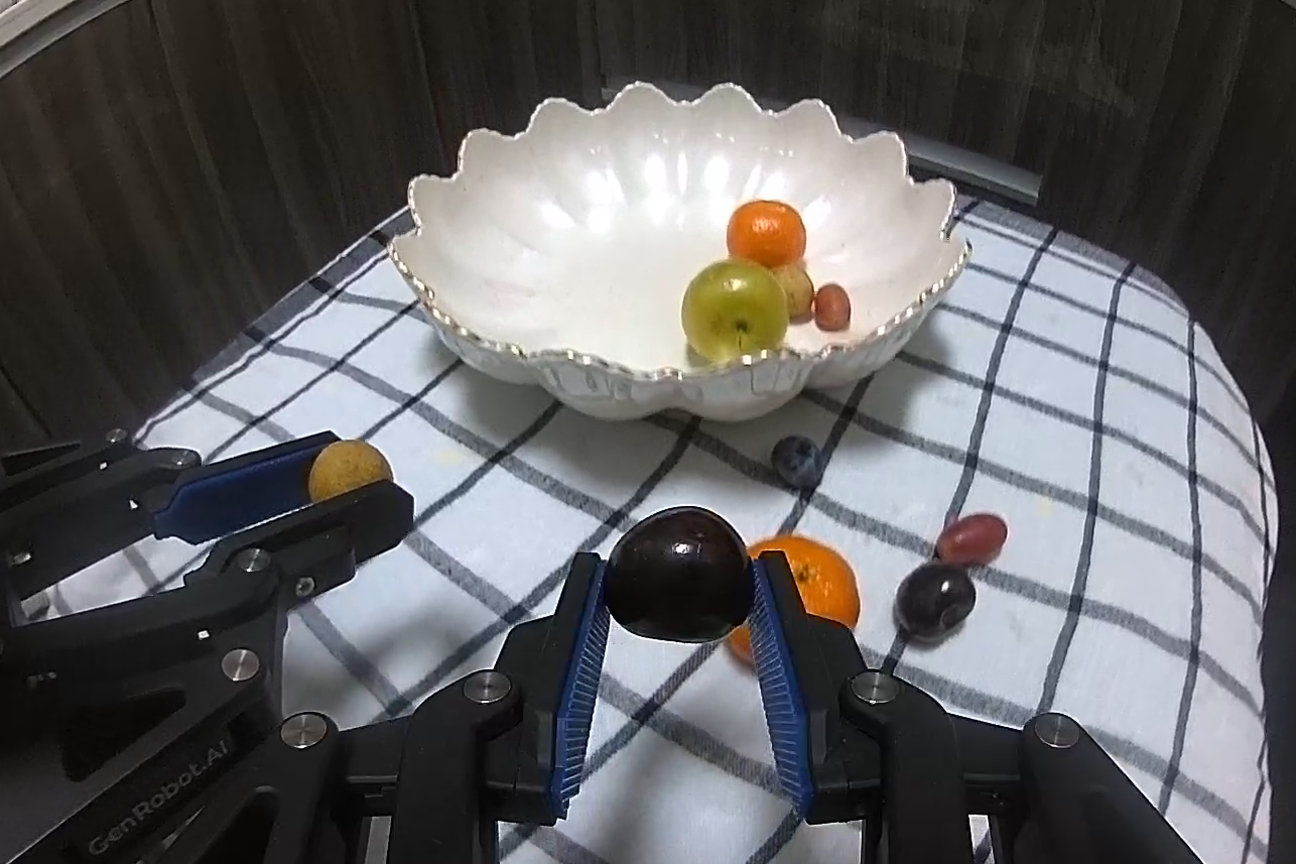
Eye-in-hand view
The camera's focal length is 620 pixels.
Q: the glossy dark plum @ (677,580) how wide
I need it in centimetres. Round it. Digits only.
A: 3
Q: Give me the direct distance from the white scalloped bowl @ (548,261) to the checked cloth @ (1058,397). I need it in centimetres. Round it. Digits only.
A: 29
Q: Which is farther away in this picture, the green apple @ (733,306) or the glossy dark plum @ (677,580)?
A: green apple
Q: Which lies at a shorter distance from the camera: the checked cloth @ (1058,397) or the white scalloped bowl @ (548,261)?
A: checked cloth
